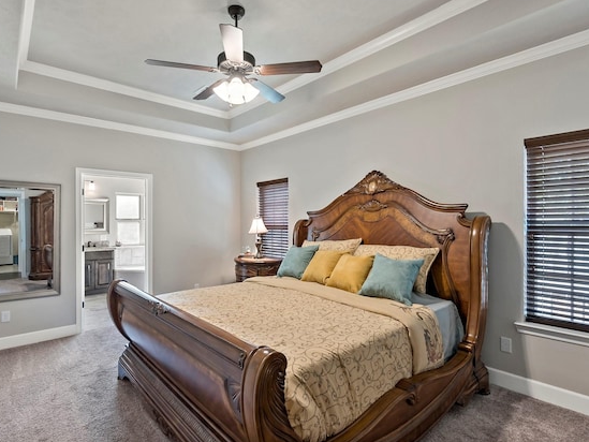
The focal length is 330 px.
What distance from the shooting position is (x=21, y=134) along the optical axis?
142 inches

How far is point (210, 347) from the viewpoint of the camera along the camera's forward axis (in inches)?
63.1

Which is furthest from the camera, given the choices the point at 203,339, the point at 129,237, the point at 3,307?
the point at 129,237

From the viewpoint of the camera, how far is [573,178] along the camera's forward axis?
2600 millimetres

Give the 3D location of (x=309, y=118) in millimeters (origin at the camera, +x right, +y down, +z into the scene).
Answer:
(186, -1329, 4320)

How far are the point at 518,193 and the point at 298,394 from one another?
8.01 ft

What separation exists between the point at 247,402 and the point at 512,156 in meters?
2.80

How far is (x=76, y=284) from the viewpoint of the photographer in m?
3.99

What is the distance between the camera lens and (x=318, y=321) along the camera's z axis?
213 cm

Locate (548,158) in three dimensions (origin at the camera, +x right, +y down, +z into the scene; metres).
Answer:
(1.97, -0.49, 2.71)

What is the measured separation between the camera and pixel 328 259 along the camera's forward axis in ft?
10.7

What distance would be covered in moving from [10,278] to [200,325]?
11.1 feet

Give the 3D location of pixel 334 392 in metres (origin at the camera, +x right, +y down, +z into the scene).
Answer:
(0.19, 0.81, 1.60)

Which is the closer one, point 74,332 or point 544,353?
point 544,353

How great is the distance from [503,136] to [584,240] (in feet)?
3.22

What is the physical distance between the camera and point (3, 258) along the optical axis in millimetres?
3575

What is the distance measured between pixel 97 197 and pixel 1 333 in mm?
3357

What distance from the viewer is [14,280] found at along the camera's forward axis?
363 centimetres

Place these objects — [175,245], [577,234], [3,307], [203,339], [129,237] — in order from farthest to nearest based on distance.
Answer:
[129,237] > [175,245] > [3,307] > [577,234] > [203,339]

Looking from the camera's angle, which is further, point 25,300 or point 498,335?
point 25,300

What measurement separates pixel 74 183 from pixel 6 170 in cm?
66

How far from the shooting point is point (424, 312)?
241cm

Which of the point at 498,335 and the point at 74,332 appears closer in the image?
the point at 498,335
